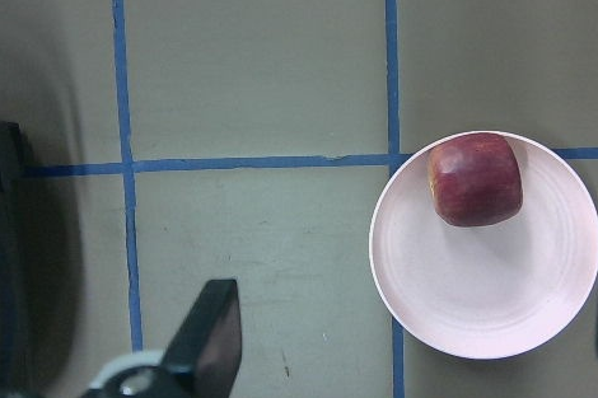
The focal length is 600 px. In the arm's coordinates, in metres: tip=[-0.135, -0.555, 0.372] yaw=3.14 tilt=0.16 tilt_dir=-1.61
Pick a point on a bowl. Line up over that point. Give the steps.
Bowl: at (486, 291)
Spot straight below the gripper: (395, 175)
Gap right in the image ≈ 0.080 m
Gap up in the image ≈ -0.108 m
Image right, in the arm's axes = (cos(yaw), sin(yaw)) = (cos(3.14), sin(3.14)) = (-1.000, 0.002)
Image up, in the arm's axes = (-sin(yaw), cos(yaw)) = (-0.002, -1.000)
Move = gap right × image right + gap up × image up = 0.080 × (-1.000, 0.002) + (-0.108) × (-0.002, -1.000) = (-0.080, 0.108) m
Goal = tip + move = (-0.135, -0.555) + (-0.080, 0.108) = (-0.215, -0.447) m
Distance to move = √((-0.080)² + 0.108²) = 0.134 m
Lined up before moving (within 0.02 m)? 0.134 ≥ 0.02, so no
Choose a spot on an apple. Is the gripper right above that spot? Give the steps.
Apple: at (475, 182)
Spot straight below the gripper: (395, 175)
Gap right in the image ≈ 0.059 m
Gap up in the image ≈ -0.002 m
Image right, in the arm's axes = (cos(yaw), sin(yaw)) = (cos(3.14), sin(3.14)) = (-1.000, 0.002)
Image up, in the arm's axes = (-sin(yaw), cos(yaw)) = (-0.002, -1.000)
Move = gap right × image right + gap up × image up = 0.059 × (-1.000, 0.002) + (-0.002) × (-0.002, -1.000) = (-0.059, 0.002) m
Goal = tip + move = (-0.135, -0.555) + (-0.059, 0.002) = (-0.194, -0.553) m
Distance to move = √((-0.059)² + 0.002²) = 0.059 m
Lined up (within 0.02 m)? 0.059 ≥ 0.02, so no
